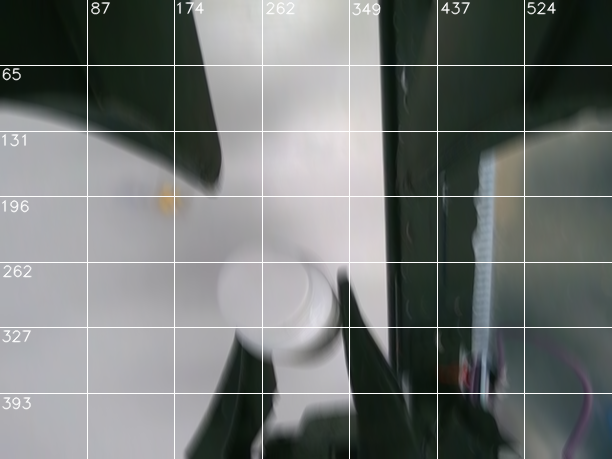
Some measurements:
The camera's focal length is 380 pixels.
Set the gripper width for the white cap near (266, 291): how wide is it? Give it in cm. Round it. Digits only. 4
